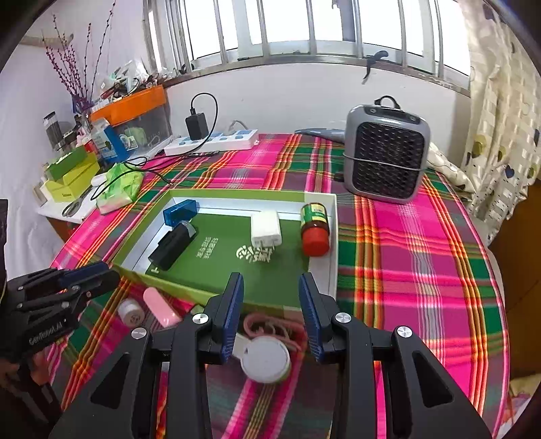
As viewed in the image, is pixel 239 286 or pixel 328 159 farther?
pixel 328 159

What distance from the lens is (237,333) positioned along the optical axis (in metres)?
0.156

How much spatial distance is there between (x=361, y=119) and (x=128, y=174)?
43.8cm

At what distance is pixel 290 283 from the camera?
0.196m

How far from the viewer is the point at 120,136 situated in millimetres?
533

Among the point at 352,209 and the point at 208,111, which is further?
the point at 208,111

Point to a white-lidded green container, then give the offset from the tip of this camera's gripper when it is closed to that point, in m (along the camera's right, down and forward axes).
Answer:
(266, 359), offset (-0.003, 0.054, -0.009)

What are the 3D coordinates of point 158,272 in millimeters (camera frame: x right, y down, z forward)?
(-131, 54, 217)

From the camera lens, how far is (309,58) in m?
0.440

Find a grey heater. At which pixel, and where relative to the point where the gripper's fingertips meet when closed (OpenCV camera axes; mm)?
(385, 155), offset (146, -126, 92)

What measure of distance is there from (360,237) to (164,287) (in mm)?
219

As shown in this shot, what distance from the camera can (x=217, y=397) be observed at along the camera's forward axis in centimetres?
12.2

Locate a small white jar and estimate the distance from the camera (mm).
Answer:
(131, 312), 159 mm

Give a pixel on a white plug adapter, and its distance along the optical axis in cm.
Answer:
(265, 229), 22.5 cm

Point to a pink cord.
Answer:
[270,329]

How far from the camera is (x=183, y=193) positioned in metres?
0.286

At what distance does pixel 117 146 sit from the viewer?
0.529 metres

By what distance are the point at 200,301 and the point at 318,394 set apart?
0.429ft

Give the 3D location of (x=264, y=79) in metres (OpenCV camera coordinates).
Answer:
(-0.015, -0.444, 0.514)

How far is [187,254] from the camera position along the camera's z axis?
0.773ft

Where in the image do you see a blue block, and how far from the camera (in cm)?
[179,210], 25.4 cm

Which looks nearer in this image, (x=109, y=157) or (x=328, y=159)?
(x=328, y=159)

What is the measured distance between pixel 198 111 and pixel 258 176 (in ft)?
1.592
